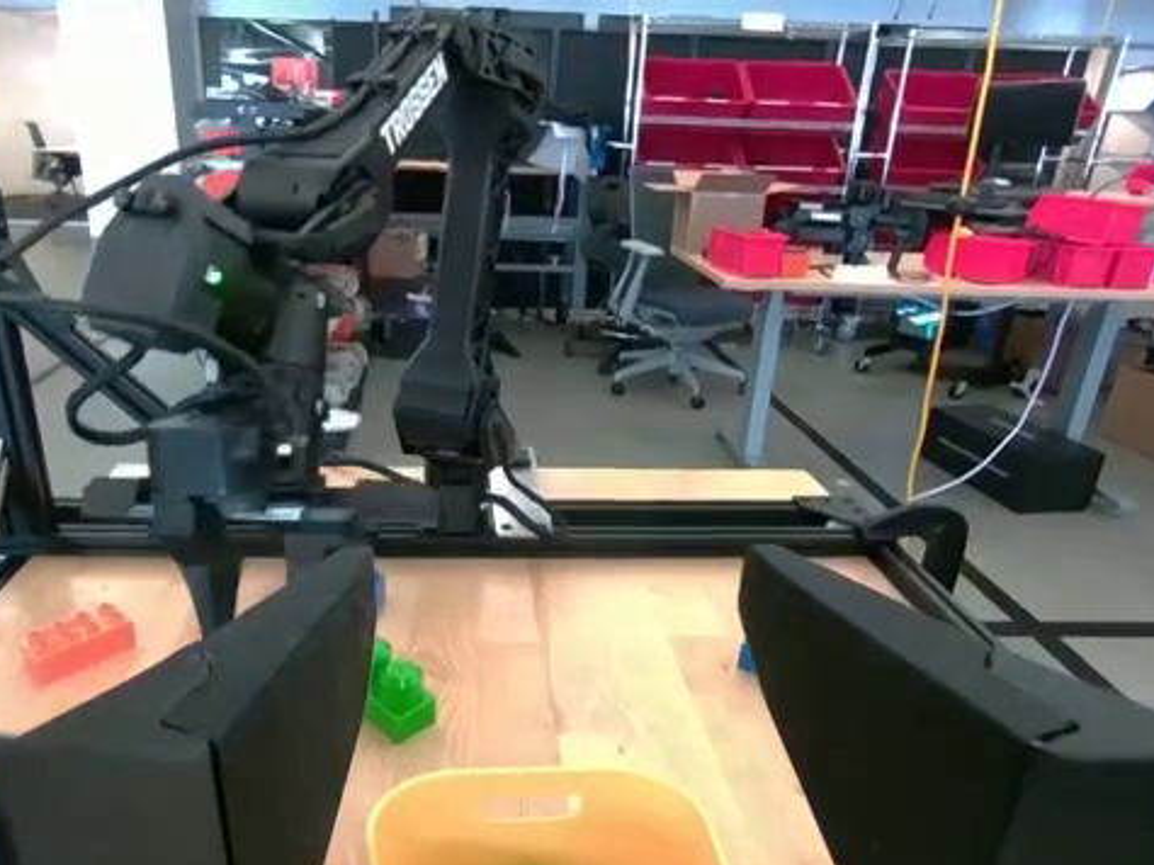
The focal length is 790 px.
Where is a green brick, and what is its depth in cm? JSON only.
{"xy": [399, 693], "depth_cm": 46.5}
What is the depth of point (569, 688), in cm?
51.3
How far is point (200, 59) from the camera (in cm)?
443.1
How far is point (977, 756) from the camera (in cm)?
6.2
